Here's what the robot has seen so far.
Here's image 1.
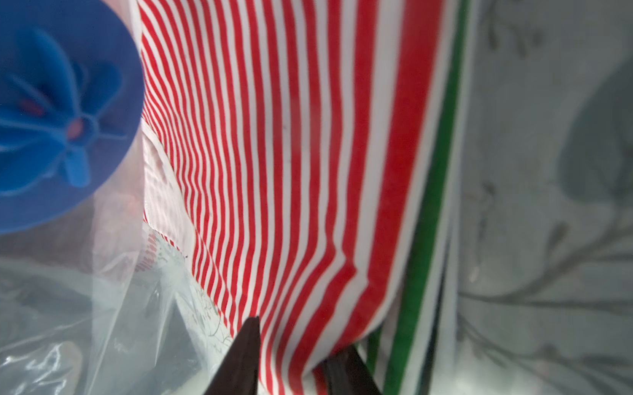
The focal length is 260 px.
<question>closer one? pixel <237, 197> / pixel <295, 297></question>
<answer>pixel <295, 297></answer>
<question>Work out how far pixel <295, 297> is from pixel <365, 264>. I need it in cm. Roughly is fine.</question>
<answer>about 3cm</answer>
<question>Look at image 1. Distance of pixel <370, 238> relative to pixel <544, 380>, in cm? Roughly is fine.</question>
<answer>about 5cm</answer>
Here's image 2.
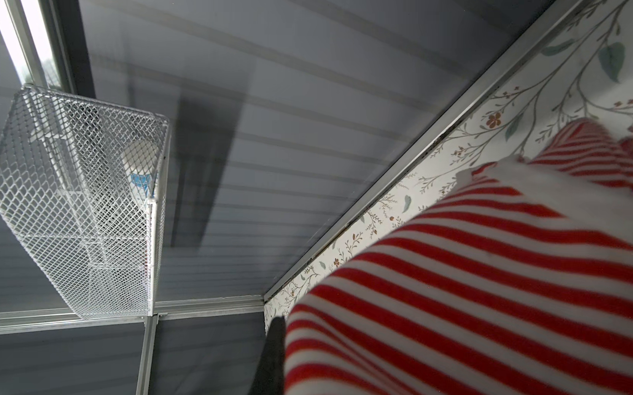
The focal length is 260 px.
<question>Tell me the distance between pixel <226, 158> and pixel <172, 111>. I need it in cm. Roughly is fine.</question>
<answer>about 10cm</answer>
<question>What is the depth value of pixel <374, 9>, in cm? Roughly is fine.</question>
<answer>about 25cm</answer>
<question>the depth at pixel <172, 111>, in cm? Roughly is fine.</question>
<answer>about 28cm</answer>
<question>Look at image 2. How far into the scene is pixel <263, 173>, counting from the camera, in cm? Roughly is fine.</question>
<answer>about 41cm</answer>
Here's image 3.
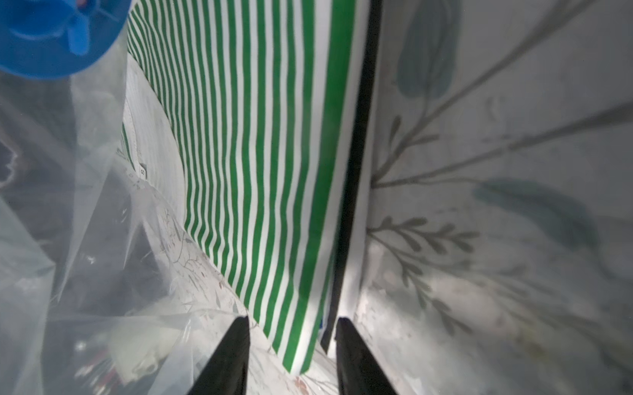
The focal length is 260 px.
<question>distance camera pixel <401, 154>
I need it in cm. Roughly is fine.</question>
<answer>about 8cm</answer>
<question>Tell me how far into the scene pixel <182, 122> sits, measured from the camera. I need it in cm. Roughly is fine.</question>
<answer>about 15cm</answer>
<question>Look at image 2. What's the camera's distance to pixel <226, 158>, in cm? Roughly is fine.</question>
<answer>about 36cm</answer>
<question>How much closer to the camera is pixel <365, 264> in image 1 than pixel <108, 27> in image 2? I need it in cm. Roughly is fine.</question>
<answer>12cm</answer>
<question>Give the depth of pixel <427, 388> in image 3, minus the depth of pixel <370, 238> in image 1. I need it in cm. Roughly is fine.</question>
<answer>2cm</answer>
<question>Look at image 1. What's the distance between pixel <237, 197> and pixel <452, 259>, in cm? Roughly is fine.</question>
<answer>about 9cm</answer>
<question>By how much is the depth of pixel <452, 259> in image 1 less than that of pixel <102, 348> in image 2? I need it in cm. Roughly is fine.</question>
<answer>63cm</answer>
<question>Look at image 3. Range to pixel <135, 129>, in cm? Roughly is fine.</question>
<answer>about 23cm</answer>
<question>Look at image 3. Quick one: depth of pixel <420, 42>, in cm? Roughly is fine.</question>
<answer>about 7cm</answer>
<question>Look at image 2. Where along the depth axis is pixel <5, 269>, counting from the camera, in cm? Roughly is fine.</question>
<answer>about 46cm</answer>
